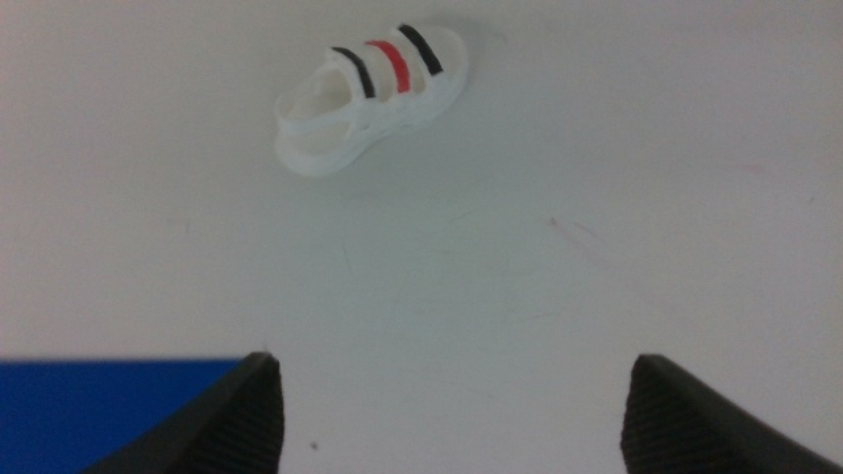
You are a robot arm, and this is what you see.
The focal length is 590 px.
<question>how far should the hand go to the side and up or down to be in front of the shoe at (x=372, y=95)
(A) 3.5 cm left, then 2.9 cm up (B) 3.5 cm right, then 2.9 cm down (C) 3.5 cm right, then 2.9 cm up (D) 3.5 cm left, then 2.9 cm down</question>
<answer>(A) 3.5 cm left, then 2.9 cm up</answer>
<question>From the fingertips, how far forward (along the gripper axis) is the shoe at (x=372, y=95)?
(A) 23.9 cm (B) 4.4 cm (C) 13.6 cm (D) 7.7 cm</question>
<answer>(A) 23.9 cm</answer>
